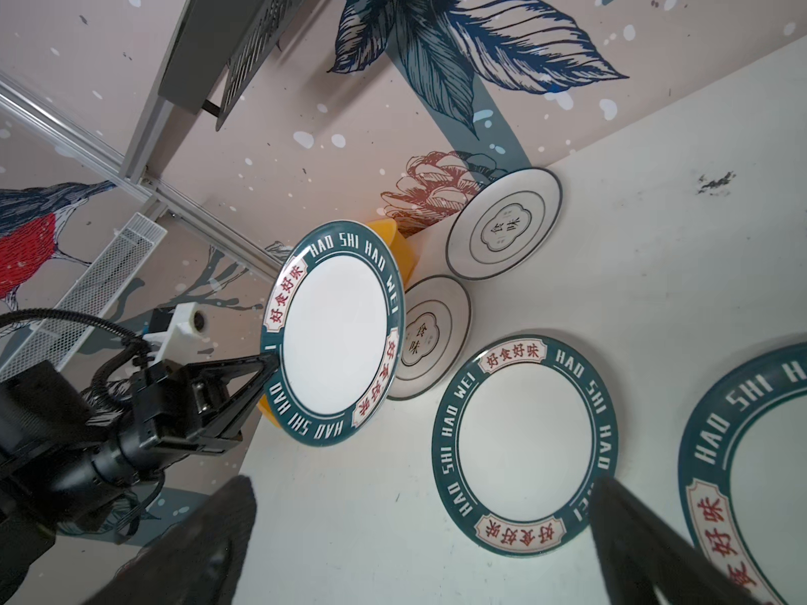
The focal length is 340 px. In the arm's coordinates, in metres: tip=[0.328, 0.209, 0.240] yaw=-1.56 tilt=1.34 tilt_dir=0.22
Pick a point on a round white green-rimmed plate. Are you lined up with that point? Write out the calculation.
Round white green-rimmed plate: pixel (334, 309)
Going straight down, the gripper lands at: (649, 585)
Error right in the image ≈ -0.136 m
Error up in the image ≈ 0.179 m
Image right, in the arm's axes = (cos(yaw), sin(yaw)) = (cos(-1.56), sin(-1.56)) = (0.011, -1.000)
Image up, in the arm's axes = (-sin(yaw), cos(yaw)) = (1.000, 0.011)
Move = error right * image right + error up * image up = -0.136 * (0.011, -1.000) + 0.179 * (1.000, 0.011) = (0.178, 0.138) m
Goal = tip + move = (0.328, 0.209) + (0.178, 0.138) = (0.506, 0.347) m
Length of the move = sqrt(0.178^2 + 0.138^2) = 0.225 m
Lined up (within 0.02 m)? 0.225 >= 0.02, so no
